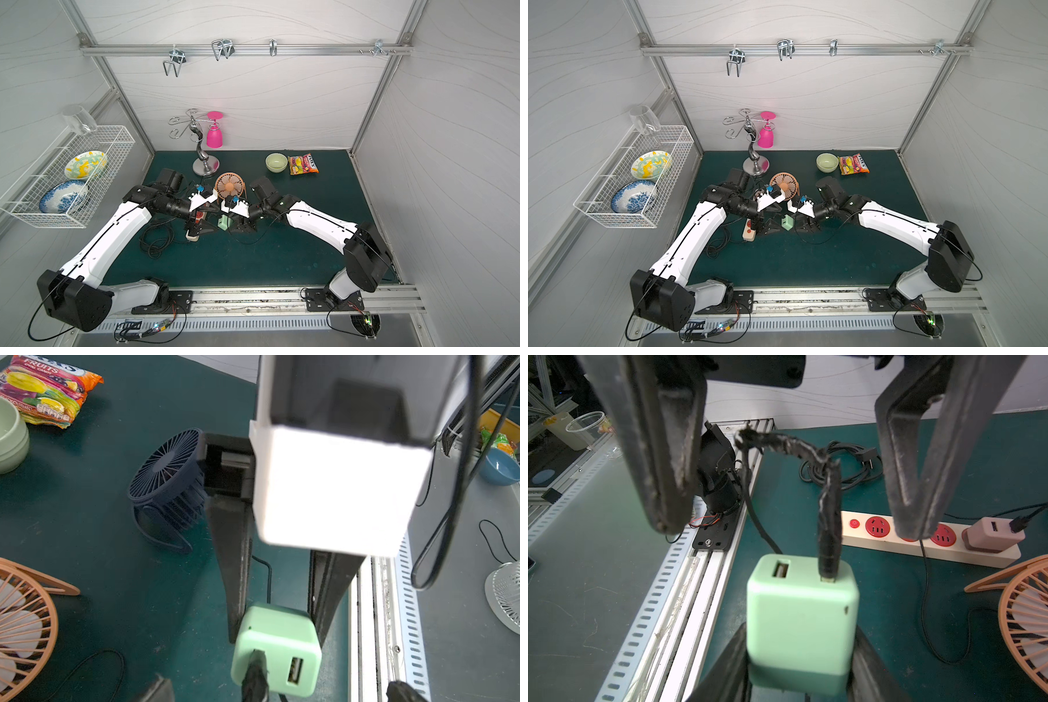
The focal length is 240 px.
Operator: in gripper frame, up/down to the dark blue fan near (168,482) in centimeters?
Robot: 3.9cm up.
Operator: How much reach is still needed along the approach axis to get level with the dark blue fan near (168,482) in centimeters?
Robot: Approximately 21.9cm.
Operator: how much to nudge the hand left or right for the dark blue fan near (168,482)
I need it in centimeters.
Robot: 12.8cm to the left.
